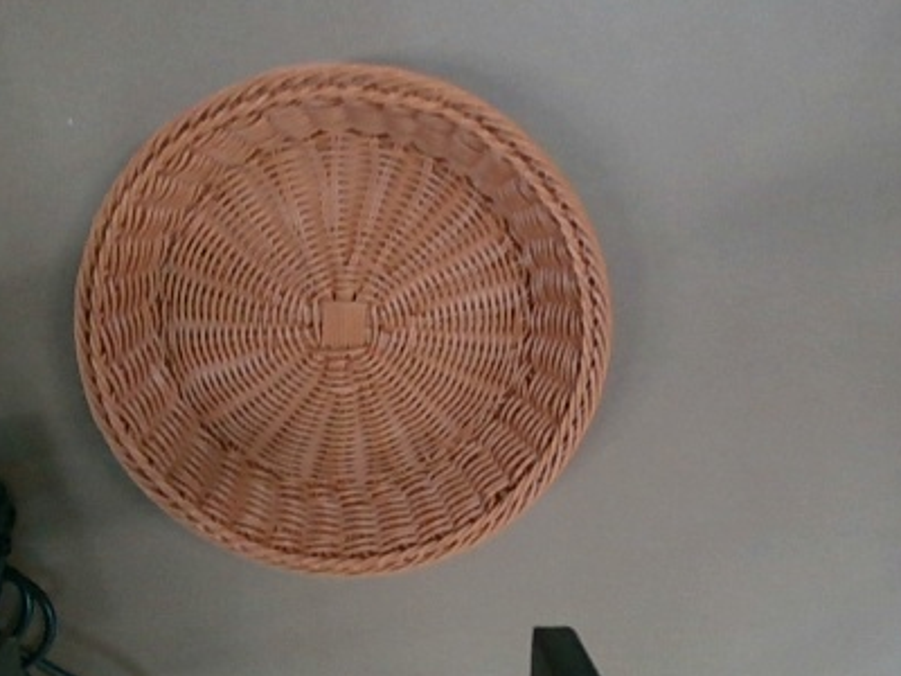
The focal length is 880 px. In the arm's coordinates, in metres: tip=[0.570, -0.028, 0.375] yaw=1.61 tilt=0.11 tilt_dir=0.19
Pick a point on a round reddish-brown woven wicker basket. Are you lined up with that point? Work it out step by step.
Round reddish-brown woven wicker basket: at (341, 316)
Spot straight below the gripper: (360, 271)
Offset right in the picture ~ -0.012 m
Offset up in the picture ~ -0.028 m
Picture right, in the arm's axes = (cos(yaw), sin(yaw)) = (cos(1.61), sin(1.61)) = (-0.039, 0.999)
Picture up, in the arm's axes = (-sin(yaw), cos(yaw)) = (-0.999, -0.039)
Move = offset right * picture right + offset up * picture up = -0.012 * (-0.039, 0.999) + (-0.028) * (-0.999, -0.039) = (0.028, -0.011) m
Target = tip + move = (0.570, -0.028) + (0.028, -0.011) = (0.598, -0.039) m
Length of the move = sqrt(0.028**2 + (-0.011)**2) = 0.030 m
Lined up (within 0.02 m)? 0.030 >= 0.02, so no
